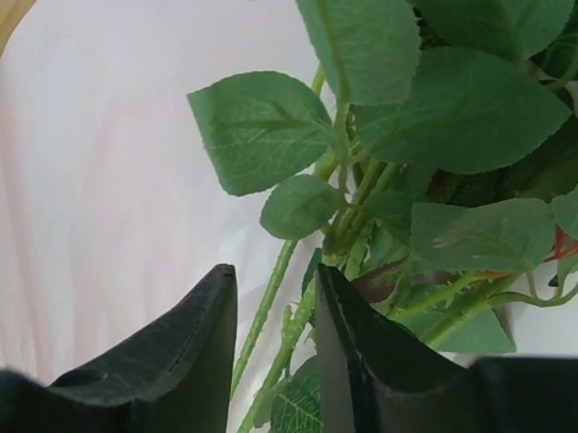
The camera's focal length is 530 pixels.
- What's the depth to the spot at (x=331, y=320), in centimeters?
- 10.4 cm
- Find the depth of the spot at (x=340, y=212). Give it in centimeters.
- 14.7 cm
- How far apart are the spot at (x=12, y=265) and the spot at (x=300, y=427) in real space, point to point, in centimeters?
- 26.2 cm
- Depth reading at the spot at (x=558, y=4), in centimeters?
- 9.2 cm
